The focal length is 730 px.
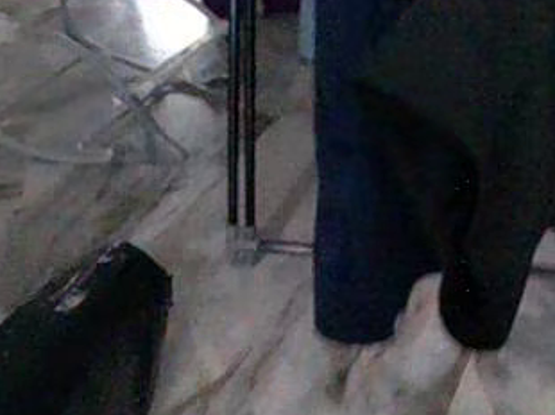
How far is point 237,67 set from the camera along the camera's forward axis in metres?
1.079

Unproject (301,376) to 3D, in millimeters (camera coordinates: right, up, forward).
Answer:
(33, -228, 966)

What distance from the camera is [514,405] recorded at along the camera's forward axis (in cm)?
89.7

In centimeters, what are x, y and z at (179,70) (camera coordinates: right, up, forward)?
(-17.7, 25.1, 139.5)

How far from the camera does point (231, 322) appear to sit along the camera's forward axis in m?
1.065

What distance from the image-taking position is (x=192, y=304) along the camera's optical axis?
1.103 m

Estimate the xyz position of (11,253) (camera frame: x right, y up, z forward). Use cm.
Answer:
(-44.1, -7.9, 125.3)

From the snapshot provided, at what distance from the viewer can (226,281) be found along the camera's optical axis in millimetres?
1145

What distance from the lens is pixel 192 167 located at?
4.696 ft

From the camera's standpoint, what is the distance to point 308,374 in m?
0.968

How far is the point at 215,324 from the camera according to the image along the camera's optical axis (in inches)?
41.89

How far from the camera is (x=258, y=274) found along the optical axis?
1.151 metres

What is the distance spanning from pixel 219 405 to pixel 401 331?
275mm
